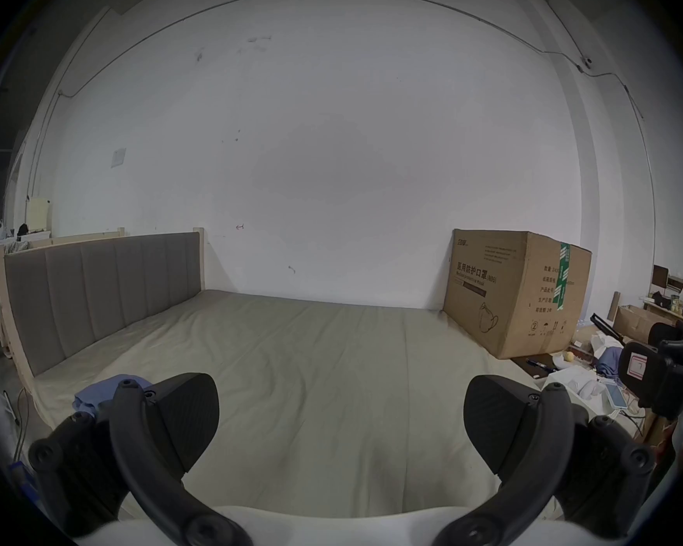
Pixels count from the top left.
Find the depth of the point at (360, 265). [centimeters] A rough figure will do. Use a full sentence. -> In camera coordinates, the point at (360, 265) has a depth of 123 centimetres.
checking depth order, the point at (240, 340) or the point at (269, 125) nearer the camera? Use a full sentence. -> Looking at the point at (240, 340) and the point at (269, 125), what sits nearer the lens is the point at (240, 340).
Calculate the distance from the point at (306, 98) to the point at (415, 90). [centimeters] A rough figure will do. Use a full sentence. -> The distance from the point at (306, 98) to the point at (415, 90) is 67 centimetres.
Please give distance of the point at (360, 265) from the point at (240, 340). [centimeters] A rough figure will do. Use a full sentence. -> The point at (360, 265) and the point at (240, 340) sit about 76 centimetres from each other.
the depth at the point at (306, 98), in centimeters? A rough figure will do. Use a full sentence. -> Measured from the camera, the point at (306, 98) is 105 centimetres away.
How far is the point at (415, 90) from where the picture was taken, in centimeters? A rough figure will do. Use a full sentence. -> The distance from the camera to the point at (415, 90) is 101 centimetres.
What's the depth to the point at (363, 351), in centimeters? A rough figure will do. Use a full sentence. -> The range from the camera to the point at (363, 351) is 73 centimetres.
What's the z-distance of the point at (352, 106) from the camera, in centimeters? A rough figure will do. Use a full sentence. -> The distance between the lens and the point at (352, 106) is 105 centimetres.
